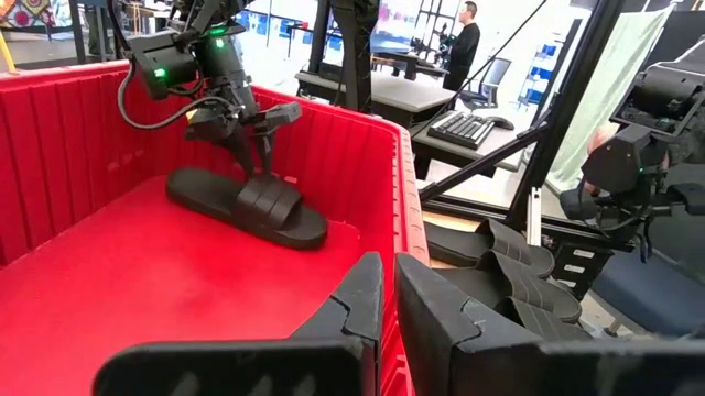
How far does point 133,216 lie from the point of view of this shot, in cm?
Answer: About 47.6 centimetres.
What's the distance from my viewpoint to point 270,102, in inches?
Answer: It's roughly 21.6 inches from the lens.
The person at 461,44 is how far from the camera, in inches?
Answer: Around 173.1 inches.
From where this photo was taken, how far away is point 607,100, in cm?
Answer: Roughly 361.1 centimetres.
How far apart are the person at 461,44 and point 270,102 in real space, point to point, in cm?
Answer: approx 448.7 centimetres
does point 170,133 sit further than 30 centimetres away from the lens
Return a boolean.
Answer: true
